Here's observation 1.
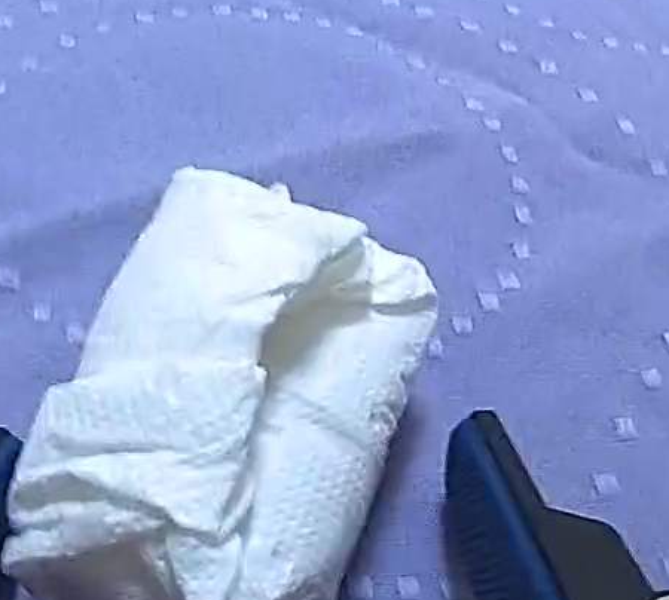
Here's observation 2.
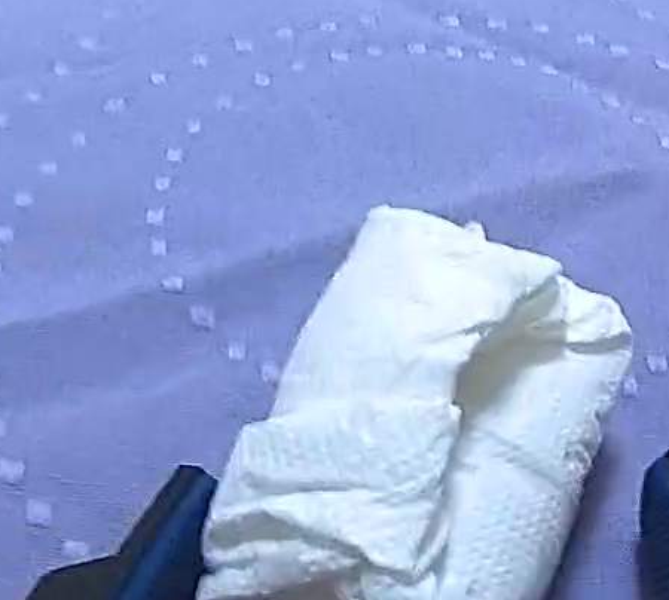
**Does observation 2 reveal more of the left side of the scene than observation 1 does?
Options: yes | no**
yes

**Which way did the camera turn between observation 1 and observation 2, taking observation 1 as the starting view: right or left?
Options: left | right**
left

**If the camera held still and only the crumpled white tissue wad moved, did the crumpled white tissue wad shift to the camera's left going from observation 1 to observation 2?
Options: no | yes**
no

